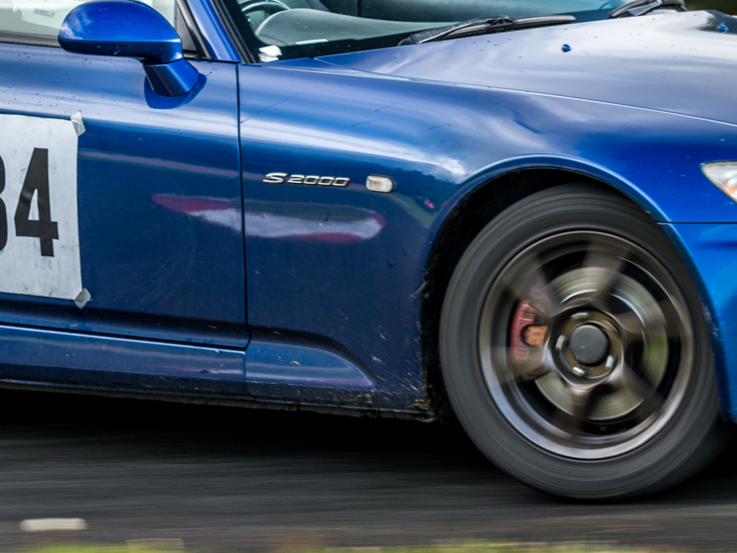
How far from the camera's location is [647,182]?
10.4 meters

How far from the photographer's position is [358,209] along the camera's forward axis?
11.2 meters

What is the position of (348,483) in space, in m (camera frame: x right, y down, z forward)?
(-0.05, 0.49, 11.63)

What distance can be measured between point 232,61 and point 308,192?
2.05ft

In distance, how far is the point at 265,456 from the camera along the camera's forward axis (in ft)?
40.3

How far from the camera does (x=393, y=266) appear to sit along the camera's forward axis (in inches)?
438

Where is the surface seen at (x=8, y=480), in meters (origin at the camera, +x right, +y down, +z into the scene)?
(-0.89, 0.50, 12.09)

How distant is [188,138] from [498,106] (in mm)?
1047

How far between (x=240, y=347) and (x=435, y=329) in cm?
74

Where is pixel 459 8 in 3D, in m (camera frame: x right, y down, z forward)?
(0.24, -0.69, 12.65)

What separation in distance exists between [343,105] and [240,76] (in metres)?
0.47

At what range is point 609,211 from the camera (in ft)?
34.6

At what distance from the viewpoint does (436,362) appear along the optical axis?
36.7 ft

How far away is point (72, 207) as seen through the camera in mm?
12075

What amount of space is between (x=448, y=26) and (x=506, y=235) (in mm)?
1576

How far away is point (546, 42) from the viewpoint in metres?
11.9

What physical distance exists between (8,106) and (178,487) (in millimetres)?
1167

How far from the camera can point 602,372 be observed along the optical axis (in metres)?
10.7
